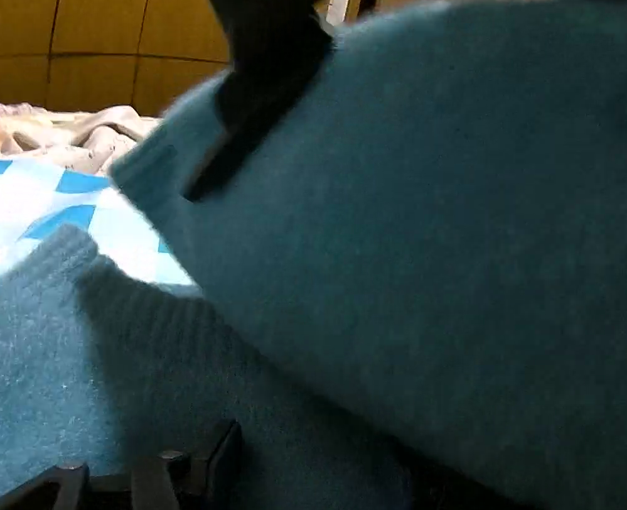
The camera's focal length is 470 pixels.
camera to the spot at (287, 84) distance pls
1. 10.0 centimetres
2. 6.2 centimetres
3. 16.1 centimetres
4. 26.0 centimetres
1
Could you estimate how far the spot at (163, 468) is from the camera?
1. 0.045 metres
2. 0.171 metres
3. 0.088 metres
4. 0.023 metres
3
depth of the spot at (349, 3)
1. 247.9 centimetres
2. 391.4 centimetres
1
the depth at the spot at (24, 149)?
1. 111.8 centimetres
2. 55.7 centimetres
2
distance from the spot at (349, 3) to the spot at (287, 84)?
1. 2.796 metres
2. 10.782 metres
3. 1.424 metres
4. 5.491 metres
1
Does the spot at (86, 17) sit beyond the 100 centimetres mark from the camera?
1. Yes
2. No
1
